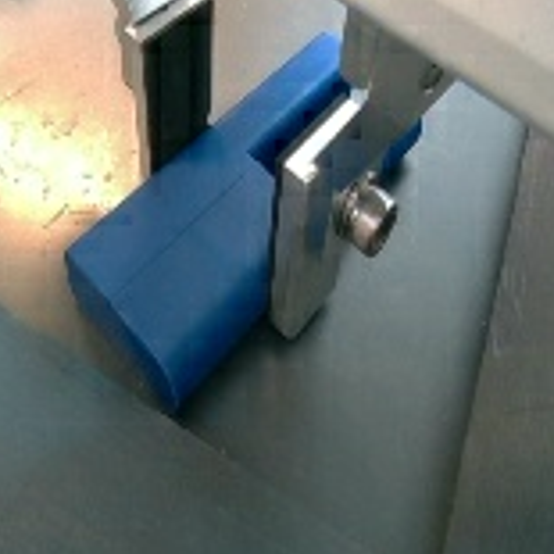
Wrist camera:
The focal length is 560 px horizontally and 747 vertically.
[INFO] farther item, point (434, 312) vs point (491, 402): Point (434, 312).
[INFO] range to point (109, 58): 7.4 inches.
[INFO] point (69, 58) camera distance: 7.3 inches.
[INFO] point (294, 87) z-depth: 6.9 inches.
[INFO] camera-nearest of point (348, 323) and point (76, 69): Point (348, 323).
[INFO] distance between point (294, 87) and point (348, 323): 2.4 inches.
